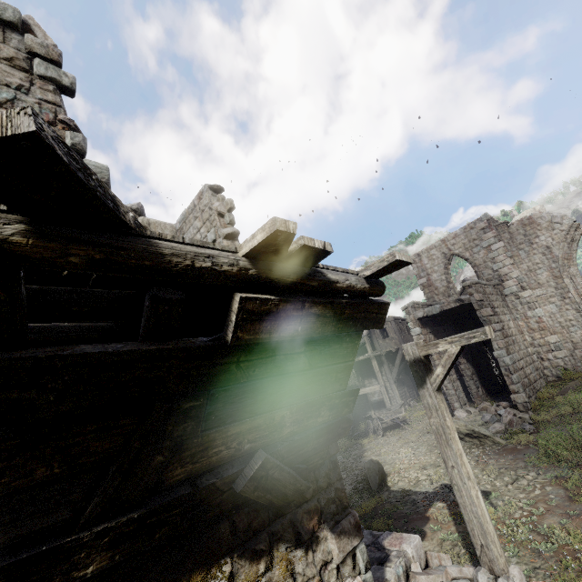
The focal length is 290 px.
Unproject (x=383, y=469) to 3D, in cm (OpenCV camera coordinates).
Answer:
(380, 736, 1198)

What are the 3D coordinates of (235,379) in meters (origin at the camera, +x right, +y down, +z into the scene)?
(-0.57, 0.90, 2.95)

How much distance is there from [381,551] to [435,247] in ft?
65.7

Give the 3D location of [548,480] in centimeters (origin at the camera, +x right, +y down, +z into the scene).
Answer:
(729, 536, 823)

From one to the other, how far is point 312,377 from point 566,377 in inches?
752

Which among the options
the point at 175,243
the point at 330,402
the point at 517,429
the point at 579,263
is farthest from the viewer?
the point at 579,263

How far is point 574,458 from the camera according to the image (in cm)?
859

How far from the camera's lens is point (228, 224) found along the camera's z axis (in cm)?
801

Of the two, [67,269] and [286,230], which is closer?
[67,269]

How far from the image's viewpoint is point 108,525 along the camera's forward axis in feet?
7.77

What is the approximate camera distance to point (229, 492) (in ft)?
10.6

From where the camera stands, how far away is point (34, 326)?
2969 millimetres

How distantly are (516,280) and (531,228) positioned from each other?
3275 mm

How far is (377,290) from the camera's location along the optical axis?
4277mm

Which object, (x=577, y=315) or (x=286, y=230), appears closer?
(x=286, y=230)

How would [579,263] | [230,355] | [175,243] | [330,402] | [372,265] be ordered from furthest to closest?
1. [579,263]
2. [330,402]
3. [372,265]
4. [230,355]
5. [175,243]

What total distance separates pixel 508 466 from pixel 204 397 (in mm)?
11544

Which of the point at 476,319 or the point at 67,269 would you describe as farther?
the point at 476,319

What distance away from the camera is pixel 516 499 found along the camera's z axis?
789cm

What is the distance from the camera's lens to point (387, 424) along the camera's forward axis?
19062 millimetres

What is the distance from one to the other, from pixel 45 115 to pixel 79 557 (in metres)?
5.24

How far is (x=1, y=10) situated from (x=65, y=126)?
1.91 m

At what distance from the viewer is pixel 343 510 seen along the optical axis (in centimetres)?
472
